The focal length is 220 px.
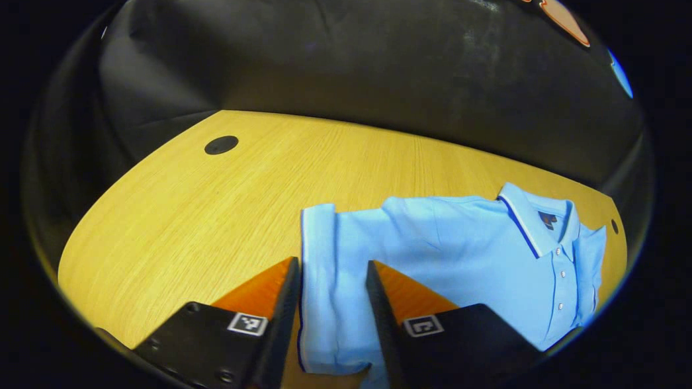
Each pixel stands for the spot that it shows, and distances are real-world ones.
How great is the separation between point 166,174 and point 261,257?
7.79 inches

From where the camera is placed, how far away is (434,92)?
0.24m

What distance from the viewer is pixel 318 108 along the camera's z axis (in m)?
0.30

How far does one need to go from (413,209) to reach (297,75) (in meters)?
0.26

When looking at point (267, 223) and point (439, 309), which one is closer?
point (439, 309)

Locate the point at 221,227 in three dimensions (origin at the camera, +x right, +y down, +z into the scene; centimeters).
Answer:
(-10.6, 3.4, 15.9)

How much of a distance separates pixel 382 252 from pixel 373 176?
94 mm

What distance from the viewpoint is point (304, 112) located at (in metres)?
0.31

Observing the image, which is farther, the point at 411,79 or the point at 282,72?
the point at 282,72

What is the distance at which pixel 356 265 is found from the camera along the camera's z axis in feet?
0.47

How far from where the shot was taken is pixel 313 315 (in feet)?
0.37

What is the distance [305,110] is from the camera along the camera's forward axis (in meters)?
0.31

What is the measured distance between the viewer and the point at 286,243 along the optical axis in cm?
15.4

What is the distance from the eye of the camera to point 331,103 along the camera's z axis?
290 mm

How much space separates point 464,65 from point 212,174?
1.145 feet

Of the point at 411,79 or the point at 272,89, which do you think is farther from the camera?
the point at 272,89

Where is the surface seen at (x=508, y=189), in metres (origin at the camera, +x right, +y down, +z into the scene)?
(0.199, -0.003, 0.203)

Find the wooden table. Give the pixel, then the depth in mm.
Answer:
[198, 223], 157 mm

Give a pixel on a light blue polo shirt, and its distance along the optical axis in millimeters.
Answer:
(462, 250), 153 millimeters

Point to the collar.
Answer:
(521, 218)
